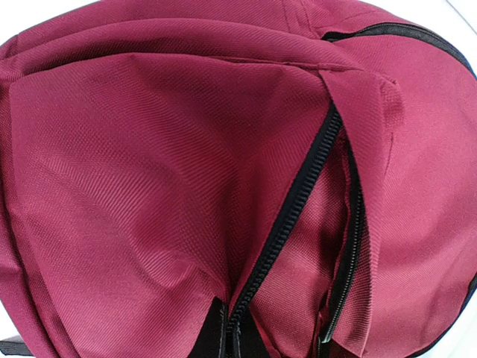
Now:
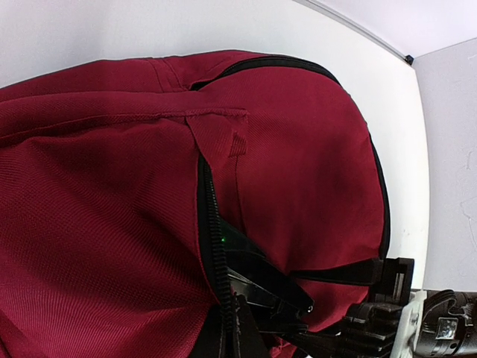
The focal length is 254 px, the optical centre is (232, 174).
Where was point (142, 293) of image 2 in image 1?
moved
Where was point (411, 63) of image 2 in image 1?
out of view
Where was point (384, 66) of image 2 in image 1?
out of view
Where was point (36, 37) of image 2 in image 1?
out of view
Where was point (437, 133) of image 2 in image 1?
out of view
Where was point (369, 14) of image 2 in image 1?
out of view
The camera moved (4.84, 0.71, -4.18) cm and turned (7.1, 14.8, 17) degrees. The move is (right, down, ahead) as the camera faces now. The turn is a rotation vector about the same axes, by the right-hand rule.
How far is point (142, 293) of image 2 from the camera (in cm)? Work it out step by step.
Same point in image 1: it moved, so can't triangulate
Depth by eye ≈ 11.0 cm
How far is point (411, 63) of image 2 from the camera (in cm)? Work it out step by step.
Same point in image 1: out of view, so can't triangulate
Depth by eye ≈ 56.0 cm
